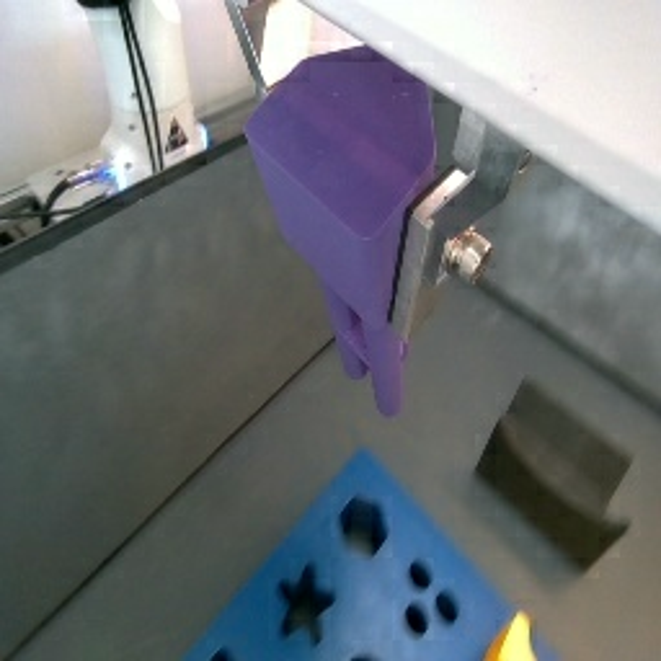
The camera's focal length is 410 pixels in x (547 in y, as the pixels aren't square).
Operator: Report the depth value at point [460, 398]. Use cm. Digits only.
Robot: 50
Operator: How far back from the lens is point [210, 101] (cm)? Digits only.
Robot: 96
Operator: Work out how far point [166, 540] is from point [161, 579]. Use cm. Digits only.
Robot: 3
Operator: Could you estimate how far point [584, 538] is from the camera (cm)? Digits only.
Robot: 37
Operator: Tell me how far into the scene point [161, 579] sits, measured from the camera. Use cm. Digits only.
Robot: 36
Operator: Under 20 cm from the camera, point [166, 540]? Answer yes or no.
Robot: No
